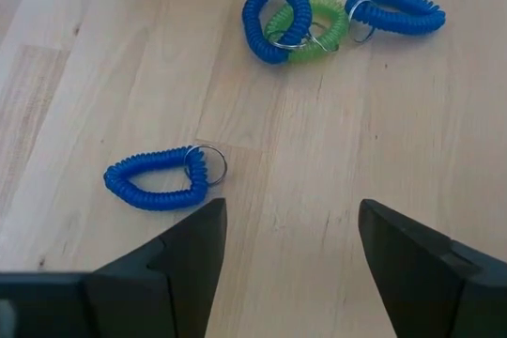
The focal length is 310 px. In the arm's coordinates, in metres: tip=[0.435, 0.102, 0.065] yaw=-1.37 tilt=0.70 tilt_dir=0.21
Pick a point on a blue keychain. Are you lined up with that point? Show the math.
Blue keychain: pixel (155, 180)
Going straight down, the gripper lands at: (283, 239)
Error right in the image: about -0.071 m
Error up in the image: about 0.032 m
Image right, in the arm's axes = (cos(yaw), sin(yaw)) = (cos(-1.37), sin(-1.37)) = (0.199, -0.980)
Image up, in the arm's axes = (-sin(yaw), cos(yaw)) = (0.980, 0.199)
Move = error right * image right + error up * image up = -0.071 * (0.199, -0.980) + 0.032 * (0.980, 0.199) = (0.017, 0.076) m
New position = tip + move = (0.435, 0.102) + (0.017, 0.076) = (0.452, 0.178) m
Length of the move = sqrt(0.017^2 + 0.076^2) = 0.078 m
Lined up (within 0.02 m)? 0.078 >= 0.02, so no
